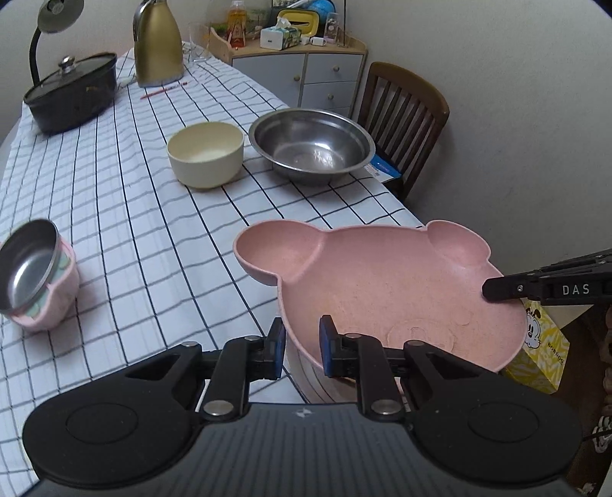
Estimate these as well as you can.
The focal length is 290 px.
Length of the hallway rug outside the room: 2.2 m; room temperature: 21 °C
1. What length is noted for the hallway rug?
2.2 m
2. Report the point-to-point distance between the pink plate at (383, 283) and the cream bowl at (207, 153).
~34.0 centimeters.
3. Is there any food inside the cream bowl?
No, the cream bowl looks empty.
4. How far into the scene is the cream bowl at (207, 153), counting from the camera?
~40.3 centimeters.
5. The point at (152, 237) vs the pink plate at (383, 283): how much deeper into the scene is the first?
~11.4 centimeters.
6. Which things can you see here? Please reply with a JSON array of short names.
["pink plate with ears", "metal bowl", "cream bowl", "steel-lined cup", "dark pot with lid", "gold-coloured jug", "checked tablecloth", "wooden chair", "cabinet", "tissue box", "black gripper"]
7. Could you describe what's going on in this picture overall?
A black gripper is in front of a table covered with a white cloth with dark grid lines, near a pink plate with rounded ears that is tilted up. Bowls, a pot and a gold-coloured jug are also on the table. Behind it are a wooden chair and a cabinet with various items on top.
